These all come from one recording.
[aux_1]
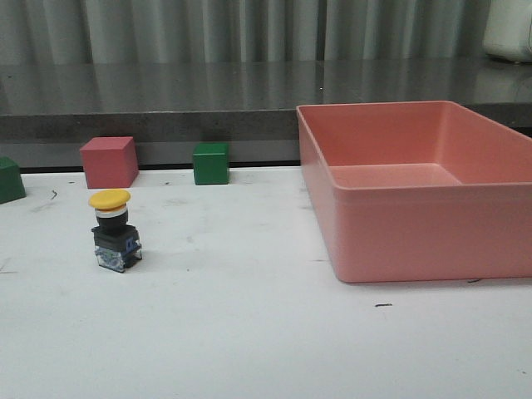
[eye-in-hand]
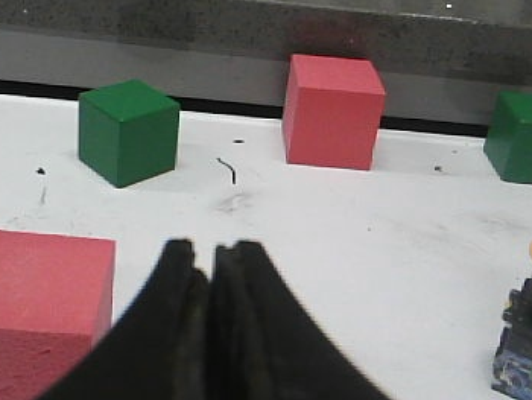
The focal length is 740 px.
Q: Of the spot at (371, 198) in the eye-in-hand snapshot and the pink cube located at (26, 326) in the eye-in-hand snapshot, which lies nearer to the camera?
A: pink cube located at (26, 326) in the eye-in-hand snapshot
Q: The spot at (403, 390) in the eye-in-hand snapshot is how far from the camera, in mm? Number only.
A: 359
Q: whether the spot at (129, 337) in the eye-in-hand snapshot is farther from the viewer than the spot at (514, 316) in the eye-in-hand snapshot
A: Nope
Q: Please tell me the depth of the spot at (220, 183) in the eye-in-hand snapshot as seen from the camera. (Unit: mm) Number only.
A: 491
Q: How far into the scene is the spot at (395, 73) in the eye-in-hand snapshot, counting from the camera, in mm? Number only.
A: 571
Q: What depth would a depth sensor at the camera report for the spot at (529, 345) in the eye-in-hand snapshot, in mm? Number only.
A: 349
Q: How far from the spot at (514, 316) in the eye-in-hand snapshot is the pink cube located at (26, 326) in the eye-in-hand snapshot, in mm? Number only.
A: 214
